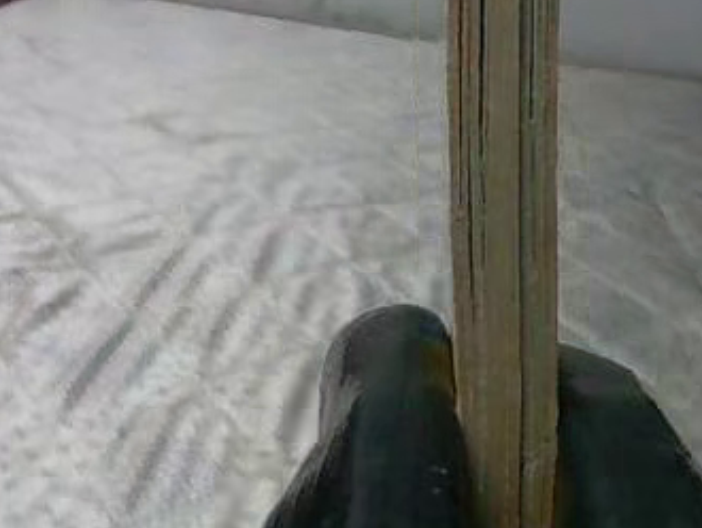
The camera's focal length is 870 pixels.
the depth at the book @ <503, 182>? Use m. around 0.068m
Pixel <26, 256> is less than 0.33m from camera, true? no
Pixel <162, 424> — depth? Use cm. around 54.8cm
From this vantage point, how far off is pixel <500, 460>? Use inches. around 2.6in
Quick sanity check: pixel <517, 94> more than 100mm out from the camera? no
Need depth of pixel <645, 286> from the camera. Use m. around 0.770m
